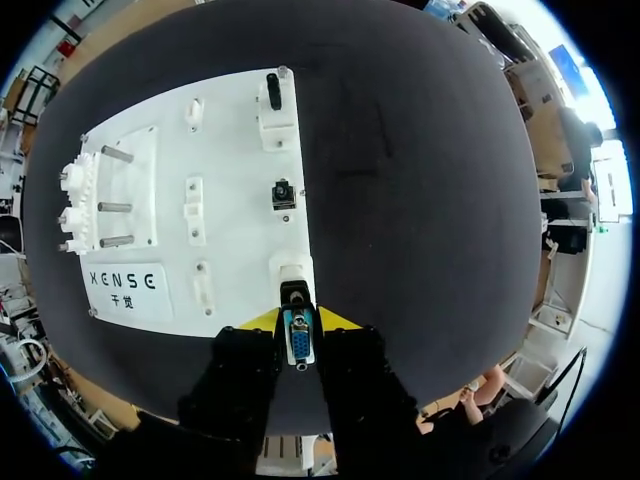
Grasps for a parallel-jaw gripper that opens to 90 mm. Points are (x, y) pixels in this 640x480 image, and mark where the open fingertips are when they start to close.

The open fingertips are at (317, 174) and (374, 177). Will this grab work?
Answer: No

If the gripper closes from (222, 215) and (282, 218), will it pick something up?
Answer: No

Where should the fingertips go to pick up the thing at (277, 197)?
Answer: [[260, 199], [309, 198]]

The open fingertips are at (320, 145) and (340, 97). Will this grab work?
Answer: No

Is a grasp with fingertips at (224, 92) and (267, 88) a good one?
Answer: No

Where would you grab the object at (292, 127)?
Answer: [[252, 120], [298, 87]]

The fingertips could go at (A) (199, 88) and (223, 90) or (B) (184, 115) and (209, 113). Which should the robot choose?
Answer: B

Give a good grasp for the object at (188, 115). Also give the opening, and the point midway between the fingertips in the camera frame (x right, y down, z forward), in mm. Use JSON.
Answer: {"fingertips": [[181, 116], [213, 116]], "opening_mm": 36, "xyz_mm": [-103, -109, 154]}

